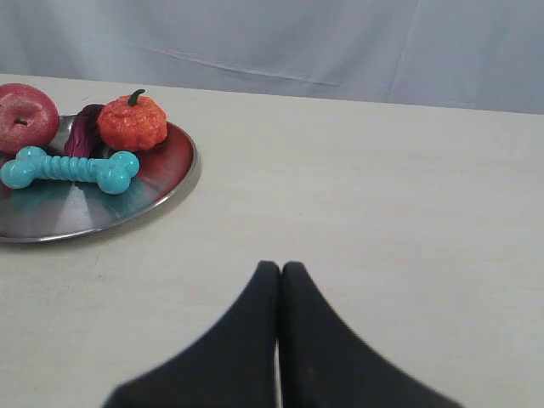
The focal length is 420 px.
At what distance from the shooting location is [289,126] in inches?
22.98

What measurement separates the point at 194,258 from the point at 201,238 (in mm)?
27

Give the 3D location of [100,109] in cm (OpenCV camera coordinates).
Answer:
(-20.7, -9.5, 51.3)

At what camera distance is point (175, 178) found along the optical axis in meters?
0.450

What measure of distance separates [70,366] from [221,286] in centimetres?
11.8

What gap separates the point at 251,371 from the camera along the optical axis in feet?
0.208

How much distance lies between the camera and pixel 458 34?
949mm

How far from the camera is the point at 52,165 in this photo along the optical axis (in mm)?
437

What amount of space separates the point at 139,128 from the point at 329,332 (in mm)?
438

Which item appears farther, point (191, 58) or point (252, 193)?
point (191, 58)

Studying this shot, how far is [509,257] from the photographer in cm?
38.3

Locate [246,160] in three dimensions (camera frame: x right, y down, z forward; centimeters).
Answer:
(-2.9, -3.2, 50.5)

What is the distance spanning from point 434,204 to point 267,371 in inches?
16.50

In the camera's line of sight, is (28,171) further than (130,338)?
Yes

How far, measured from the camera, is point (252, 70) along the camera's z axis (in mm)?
1056

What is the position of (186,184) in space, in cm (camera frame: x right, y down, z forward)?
(-9.3, -0.3, 46.1)

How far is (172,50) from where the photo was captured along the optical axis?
1043mm

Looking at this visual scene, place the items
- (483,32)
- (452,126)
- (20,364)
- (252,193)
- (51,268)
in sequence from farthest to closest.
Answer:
(483,32), (452,126), (252,193), (51,268), (20,364)

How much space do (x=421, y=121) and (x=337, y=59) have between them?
0.469 metres

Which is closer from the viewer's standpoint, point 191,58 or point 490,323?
point 490,323

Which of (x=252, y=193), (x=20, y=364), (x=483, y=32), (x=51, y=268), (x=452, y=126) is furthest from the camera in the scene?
(x=483, y=32)

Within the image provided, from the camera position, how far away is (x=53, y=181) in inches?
17.62

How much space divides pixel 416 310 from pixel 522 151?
33.2 centimetres
